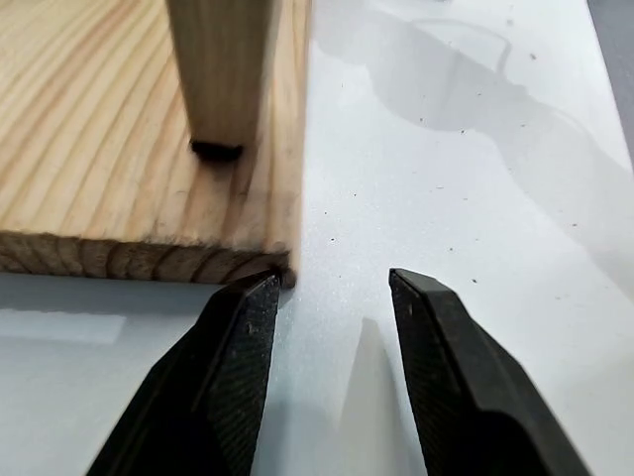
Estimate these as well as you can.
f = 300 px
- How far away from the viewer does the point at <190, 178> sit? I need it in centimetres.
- Roughly 9.6 centimetres from the viewpoint.
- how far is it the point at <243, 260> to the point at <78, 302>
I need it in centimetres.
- It's about 5.7 centimetres.
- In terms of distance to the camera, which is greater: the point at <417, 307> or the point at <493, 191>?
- The point at <493, 191> is deeper.
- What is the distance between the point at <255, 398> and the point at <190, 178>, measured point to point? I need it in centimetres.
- The distance is about 6.9 centimetres.
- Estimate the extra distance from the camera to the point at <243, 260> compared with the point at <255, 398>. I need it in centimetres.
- 2.1 centimetres farther.
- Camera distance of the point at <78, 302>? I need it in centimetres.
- 9.9 centimetres or so.
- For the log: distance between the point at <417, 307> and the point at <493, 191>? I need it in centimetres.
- Straight line: 11.0 centimetres.
